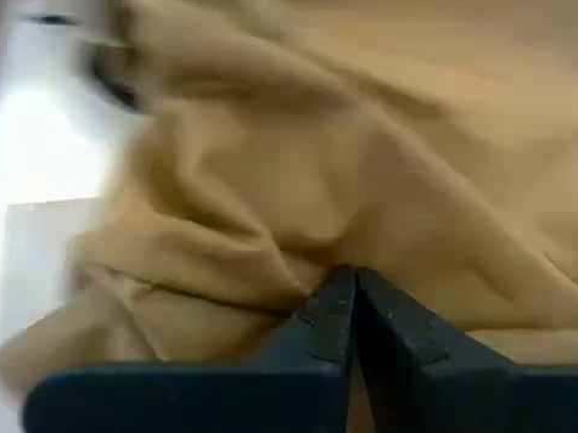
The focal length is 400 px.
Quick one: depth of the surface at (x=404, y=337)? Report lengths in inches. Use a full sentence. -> From the lens, the surface at (x=404, y=337) is about 2.6 inches away.
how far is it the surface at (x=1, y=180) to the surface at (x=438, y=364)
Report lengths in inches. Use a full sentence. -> The actual distance between the surface at (x=1, y=180) and the surface at (x=438, y=364) is close to 6.4 inches.
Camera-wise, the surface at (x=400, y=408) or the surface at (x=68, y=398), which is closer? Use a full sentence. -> The nearer to the camera, of the surface at (x=400, y=408) and the surface at (x=68, y=398), is the surface at (x=68, y=398).
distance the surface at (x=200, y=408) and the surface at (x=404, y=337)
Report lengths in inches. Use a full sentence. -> The 3D distance between the surface at (x=200, y=408) and the surface at (x=404, y=337) comes to 1.6 inches.
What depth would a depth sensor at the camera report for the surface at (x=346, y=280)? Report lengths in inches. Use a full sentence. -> From the lens, the surface at (x=346, y=280) is about 3.6 inches away.
